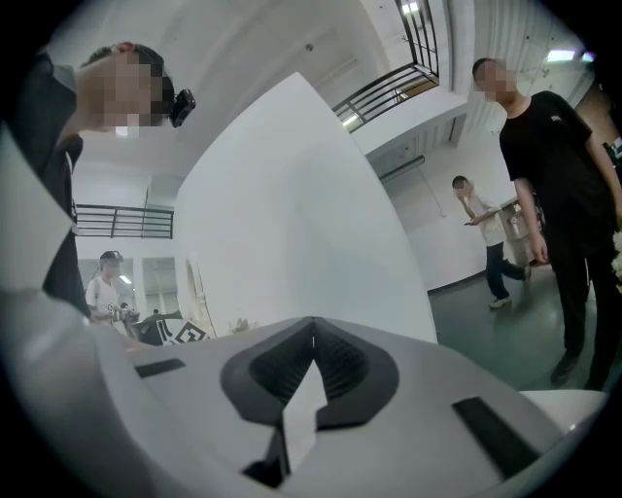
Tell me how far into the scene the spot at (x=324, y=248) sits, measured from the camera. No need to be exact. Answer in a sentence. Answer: From the lens, the spot at (x=324, y=248) is about 0.40 m away.
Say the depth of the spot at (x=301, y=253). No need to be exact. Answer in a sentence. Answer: The spot at (x=301, y=253) appears at a camera distance of 0.45 m.
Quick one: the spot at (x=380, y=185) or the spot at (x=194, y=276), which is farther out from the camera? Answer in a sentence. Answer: Depth comparison of the spot at (x=194, y=276) and the spot at (x=380, y=185): the farther is the spot at (x=194, y=276).
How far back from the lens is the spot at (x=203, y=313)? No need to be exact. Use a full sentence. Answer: The camera's distance to the spot at (x=203, y=313) comes out to 1.01 m.
